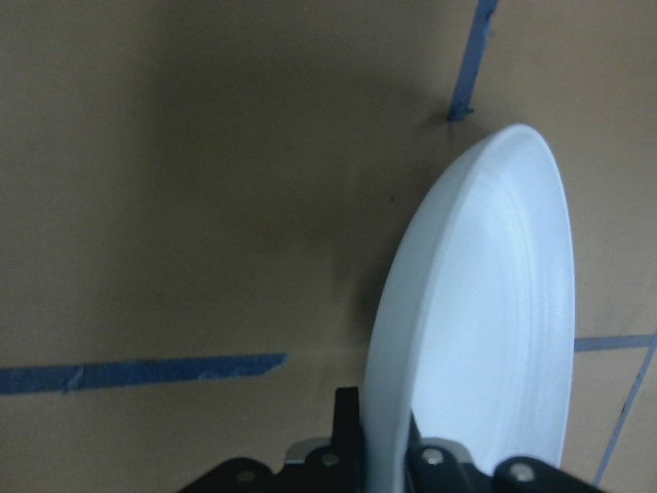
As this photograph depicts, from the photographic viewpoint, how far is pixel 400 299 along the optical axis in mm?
140

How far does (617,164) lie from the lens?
29.4 centimetres

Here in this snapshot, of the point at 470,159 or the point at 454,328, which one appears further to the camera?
the point at 454,328

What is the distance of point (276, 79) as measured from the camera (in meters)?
0.18

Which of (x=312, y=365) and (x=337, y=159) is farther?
(x=312, y=365)

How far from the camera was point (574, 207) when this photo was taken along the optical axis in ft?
0.95

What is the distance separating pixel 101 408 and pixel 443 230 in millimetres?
159

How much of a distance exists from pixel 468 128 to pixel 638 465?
1.571ft

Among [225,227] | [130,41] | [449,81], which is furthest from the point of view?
[449,81]

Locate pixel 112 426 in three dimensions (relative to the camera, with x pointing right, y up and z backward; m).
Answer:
(-0.096, -0.078, -0.205)

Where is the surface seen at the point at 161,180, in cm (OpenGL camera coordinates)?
(-6.4, 2.4, -17.7)

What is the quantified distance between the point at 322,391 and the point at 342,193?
0.11m

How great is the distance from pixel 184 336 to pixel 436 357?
0.11m

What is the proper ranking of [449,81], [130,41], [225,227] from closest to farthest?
[130,41] < [225,227] < [449,81]

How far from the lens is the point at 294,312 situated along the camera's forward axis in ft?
0.74

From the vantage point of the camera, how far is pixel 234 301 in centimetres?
20.9

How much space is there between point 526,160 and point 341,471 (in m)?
0.16

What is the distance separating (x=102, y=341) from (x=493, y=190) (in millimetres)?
175

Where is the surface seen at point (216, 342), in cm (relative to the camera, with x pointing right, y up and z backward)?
(-5.3, -4.3, -21.3)

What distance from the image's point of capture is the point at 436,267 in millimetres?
136

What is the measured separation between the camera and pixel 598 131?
10.79 inches

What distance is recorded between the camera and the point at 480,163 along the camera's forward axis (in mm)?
171

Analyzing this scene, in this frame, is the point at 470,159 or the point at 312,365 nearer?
the point at 470,159
